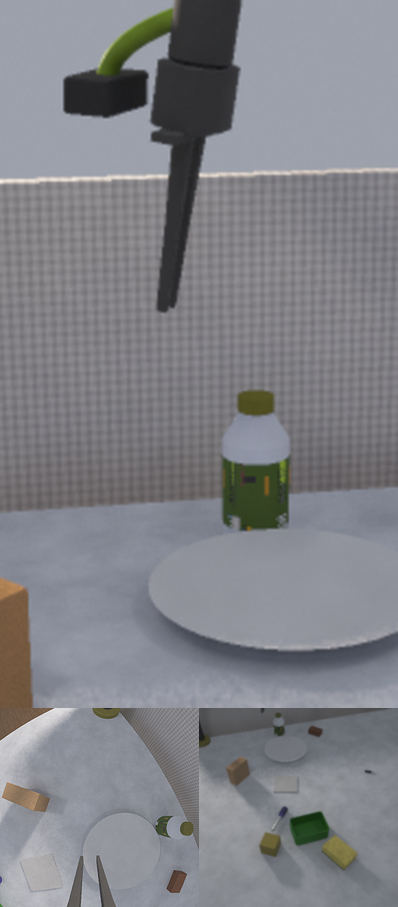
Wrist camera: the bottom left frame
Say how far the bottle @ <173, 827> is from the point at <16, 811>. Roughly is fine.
That's roughly 40 cm.

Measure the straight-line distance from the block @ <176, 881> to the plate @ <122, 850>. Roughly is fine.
It comes to 20 cm.

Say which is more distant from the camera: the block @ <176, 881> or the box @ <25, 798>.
The block is deeper.

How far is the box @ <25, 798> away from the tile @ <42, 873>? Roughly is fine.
Approximately 22 cm.

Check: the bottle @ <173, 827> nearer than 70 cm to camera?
Yes

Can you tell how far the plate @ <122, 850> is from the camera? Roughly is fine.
It's roughly 37 cm from the lens.

